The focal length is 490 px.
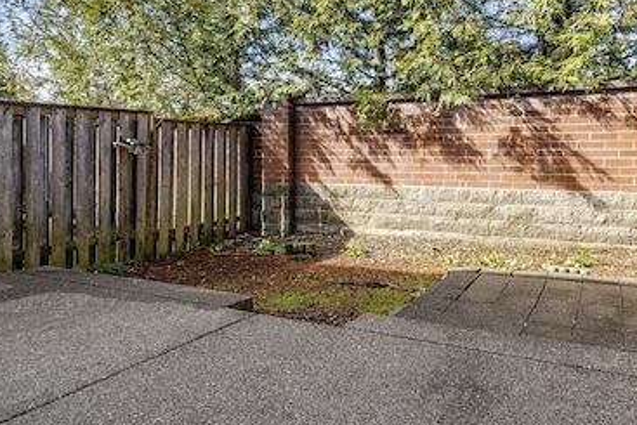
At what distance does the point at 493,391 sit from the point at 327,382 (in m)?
0.73

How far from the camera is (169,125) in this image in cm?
635

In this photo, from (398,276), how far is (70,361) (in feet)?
10.8

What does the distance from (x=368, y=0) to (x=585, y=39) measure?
10.8 feet

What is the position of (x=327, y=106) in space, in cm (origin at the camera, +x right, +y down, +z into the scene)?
(16, -163, 735)

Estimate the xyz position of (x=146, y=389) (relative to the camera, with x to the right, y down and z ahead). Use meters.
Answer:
(-0.72, 0.74, 2.30)

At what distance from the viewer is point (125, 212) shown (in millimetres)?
5927

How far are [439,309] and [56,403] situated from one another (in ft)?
7.79

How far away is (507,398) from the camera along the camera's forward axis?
2.08 meters

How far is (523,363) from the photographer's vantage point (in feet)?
7.99

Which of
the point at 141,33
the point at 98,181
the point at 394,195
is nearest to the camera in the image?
the point at 98,181

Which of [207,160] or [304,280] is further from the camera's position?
[207,160]

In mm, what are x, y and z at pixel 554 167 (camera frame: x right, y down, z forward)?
(2973, -564, 5791)

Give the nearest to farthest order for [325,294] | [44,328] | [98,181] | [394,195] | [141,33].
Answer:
[44,328]
[325,294]
[98,181]
[394,195]
[141,33]

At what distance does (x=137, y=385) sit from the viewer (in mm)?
2342

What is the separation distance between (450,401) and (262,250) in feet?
15.7

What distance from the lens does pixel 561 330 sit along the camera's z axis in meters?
3.08

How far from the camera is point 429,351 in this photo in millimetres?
2642

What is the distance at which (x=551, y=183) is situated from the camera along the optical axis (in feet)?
19.1

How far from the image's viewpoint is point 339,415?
200 centimetres

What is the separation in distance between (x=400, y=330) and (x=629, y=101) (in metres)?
4.41

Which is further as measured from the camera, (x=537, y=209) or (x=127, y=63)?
(x=127, y=63)

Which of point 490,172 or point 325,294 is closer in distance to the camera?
point 325,294
